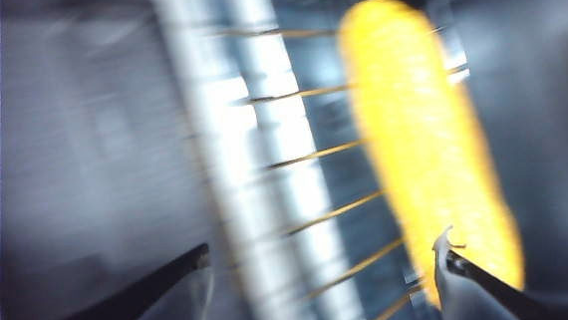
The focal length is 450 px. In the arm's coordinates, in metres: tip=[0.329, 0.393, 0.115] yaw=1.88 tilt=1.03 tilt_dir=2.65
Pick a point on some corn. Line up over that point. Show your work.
Corn: at (428, 151)
Spot straight below the gripper: (151, 266)
Gap right in the picture ≈ 0.063 m
Gap up in the picture ≈ 0.048 m
Picture right, in the arm's axes = (cos(yaw), sin(yaw)) = (cos(1.88), sin(1.88)) = (-0.304, 0.953)
Picture up, in the arm's axes = (-sin(yaw), cos(yaw)) = (-0.953, -0.304)
Move = gap right × picture right + gap up × picture up = 0.063 × (-0.304, 0.953) + 0.048 × (-0.953, -0.304) = (-0.065, 0.045) m
Target = tip + move = (0.329, 0.393) + (-0.065, 0.045) = (0.264, 0.438) m
Distance to move = √((-0.065)² + 0.045²) = 0.079 m
Lined up before the move (within 0.02 m)? 0.079 ≥ 0.02, so no
